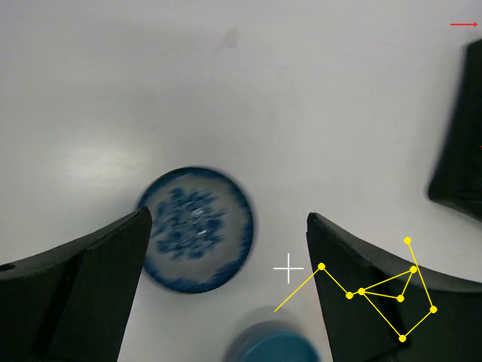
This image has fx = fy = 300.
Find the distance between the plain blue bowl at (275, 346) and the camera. The distance from the camera to the plain blue bowl at (275, 346) is 34.6 cm.
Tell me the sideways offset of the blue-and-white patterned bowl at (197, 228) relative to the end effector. The arm's lateral step to align the jaws with the blue-and-white patterned bowl at (197, 228) is 4.0 cm left.
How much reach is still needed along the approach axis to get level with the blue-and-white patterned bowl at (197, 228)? The gripper's remaining advance to be level with the blue-and-white patterned bowl at (197, 228) is 8.0 cm.
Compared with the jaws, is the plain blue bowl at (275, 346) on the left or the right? To bring the tool in line with the plain blue bowl at (275, 346), nudge it right.
